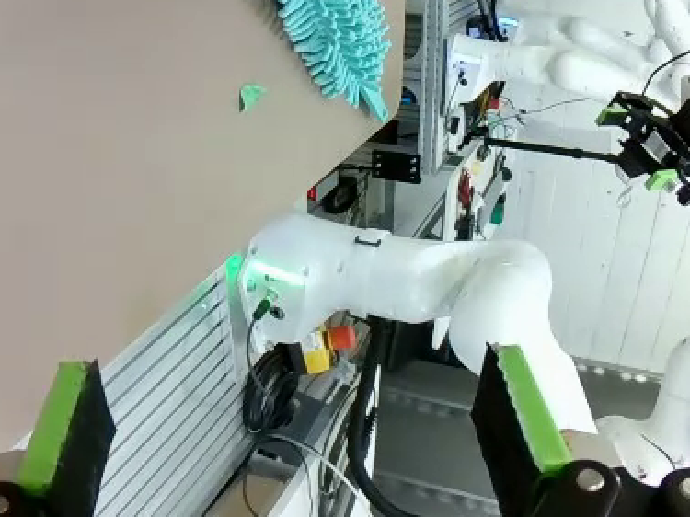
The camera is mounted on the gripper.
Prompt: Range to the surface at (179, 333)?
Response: 0.778 metres

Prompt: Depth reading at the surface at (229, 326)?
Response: 0.885 metres

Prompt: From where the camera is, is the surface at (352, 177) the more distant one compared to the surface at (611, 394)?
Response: no

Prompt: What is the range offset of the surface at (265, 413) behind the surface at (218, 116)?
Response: 0.522 metres

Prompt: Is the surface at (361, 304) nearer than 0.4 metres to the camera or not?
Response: no

